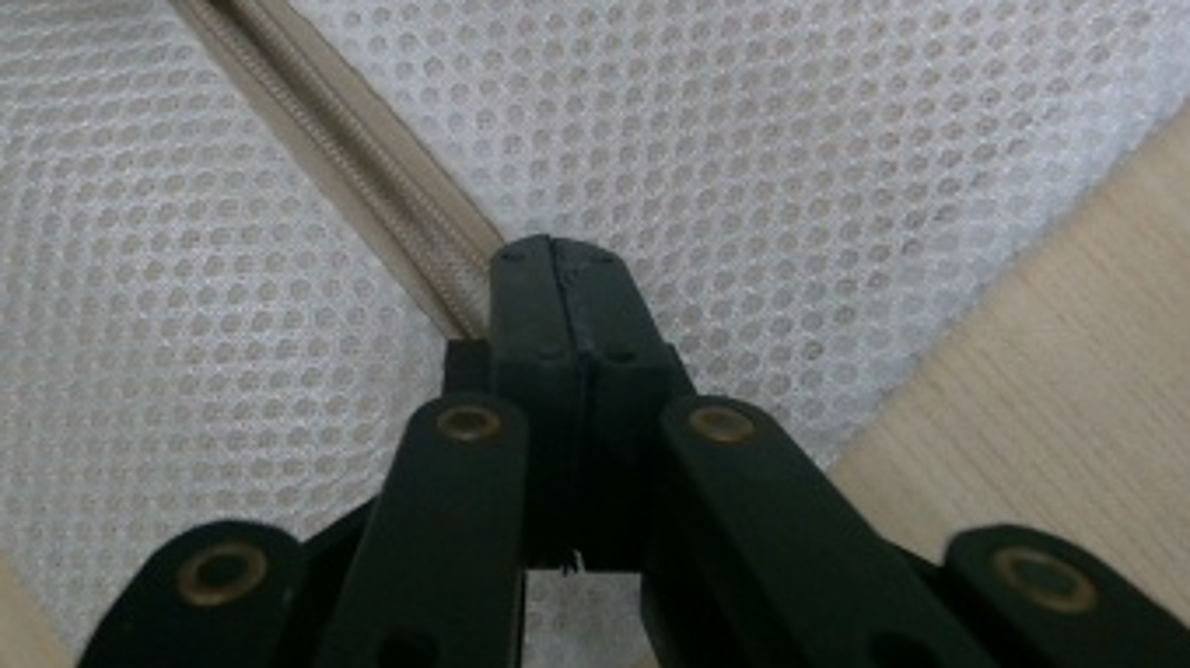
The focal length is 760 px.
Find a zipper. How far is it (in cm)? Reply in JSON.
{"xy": [376, 173], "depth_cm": 10.0}
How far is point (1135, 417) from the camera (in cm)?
10.7
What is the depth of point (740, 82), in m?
0.11
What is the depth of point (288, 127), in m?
0.11
